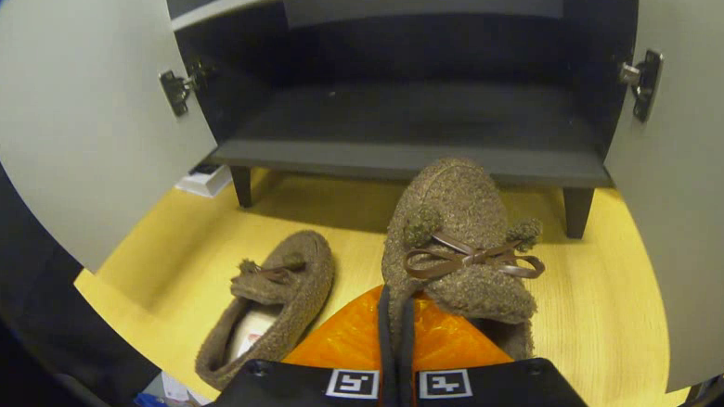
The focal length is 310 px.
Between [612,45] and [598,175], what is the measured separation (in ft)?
0.471

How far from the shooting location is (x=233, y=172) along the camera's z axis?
1.290ft

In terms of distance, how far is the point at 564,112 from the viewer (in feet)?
0.914

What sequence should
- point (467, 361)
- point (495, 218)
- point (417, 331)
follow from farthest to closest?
point (495, 218)
point (417, 331)
point (467, 361)

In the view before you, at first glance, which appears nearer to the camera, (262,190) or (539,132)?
(539,132)

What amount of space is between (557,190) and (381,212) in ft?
0.816

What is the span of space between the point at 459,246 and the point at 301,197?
0.336 meters

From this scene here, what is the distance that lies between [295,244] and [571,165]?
0.912ft

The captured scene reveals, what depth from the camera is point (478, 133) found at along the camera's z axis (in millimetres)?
282

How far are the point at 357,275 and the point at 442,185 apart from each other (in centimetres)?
20.0

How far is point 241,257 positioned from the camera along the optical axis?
35.6 centimetres

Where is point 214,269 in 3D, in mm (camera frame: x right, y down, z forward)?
(-191, 102, 345)

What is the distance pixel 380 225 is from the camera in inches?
14.46

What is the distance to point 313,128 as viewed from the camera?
35.6 centimetres

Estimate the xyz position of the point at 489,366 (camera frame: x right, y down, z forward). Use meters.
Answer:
(0.034, 0.055, 0.068)

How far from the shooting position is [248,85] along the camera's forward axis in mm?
386

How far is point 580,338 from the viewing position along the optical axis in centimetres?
19.8

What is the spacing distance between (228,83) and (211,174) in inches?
7.27

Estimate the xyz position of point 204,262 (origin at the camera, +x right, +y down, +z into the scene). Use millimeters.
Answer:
(-212, 96, 355)

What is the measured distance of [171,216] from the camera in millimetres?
440

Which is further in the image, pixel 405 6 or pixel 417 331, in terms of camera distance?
pixel 405 6

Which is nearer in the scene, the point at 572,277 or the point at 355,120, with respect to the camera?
the point at 572,277

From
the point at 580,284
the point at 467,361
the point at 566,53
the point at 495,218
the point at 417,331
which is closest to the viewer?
the point at 467,361
